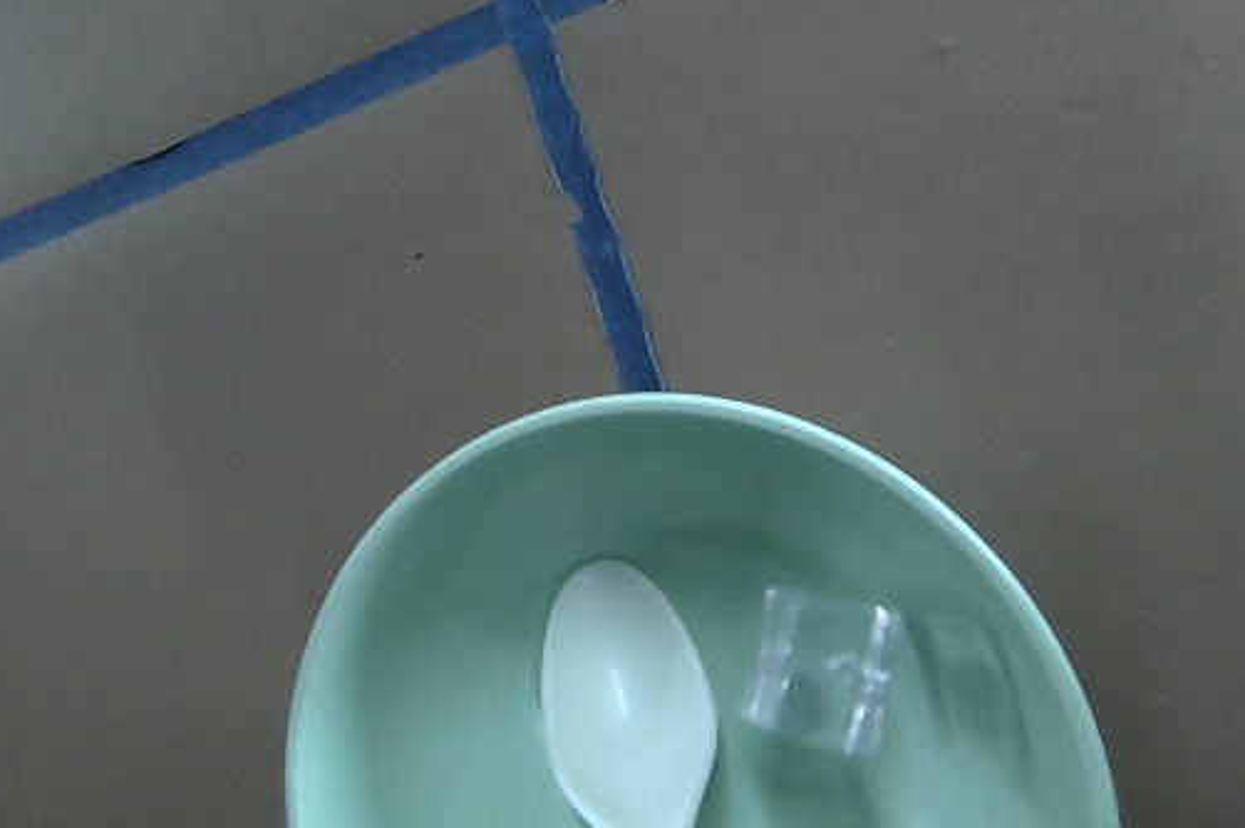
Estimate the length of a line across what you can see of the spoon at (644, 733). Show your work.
Real size ≈ 3.5 cm
Edges: (546, 733), (717, 733)
Apparent size = 717 - 546 = 171 px
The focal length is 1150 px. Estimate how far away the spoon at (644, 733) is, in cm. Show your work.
Depth = focal length × real size / apparent size = 1150 × 3.5 / 171 = 23.5 cm
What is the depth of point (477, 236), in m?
0.251
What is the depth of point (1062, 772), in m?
0.181
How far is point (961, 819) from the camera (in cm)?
21.1
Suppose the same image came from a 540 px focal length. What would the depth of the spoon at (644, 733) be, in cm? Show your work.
Depth = focal length × real size / apparent size = 540 × 3.5 / 171 = 11.1 cm
